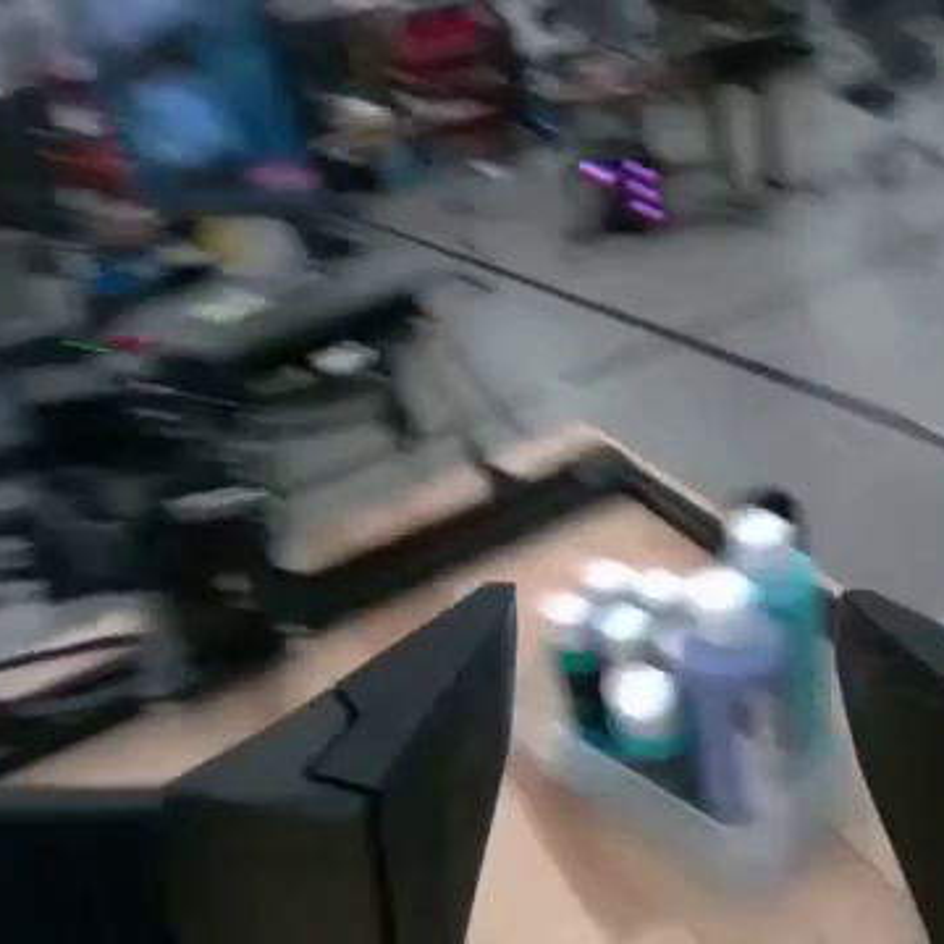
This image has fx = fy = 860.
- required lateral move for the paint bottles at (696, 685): right
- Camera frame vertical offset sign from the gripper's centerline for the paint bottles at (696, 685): down
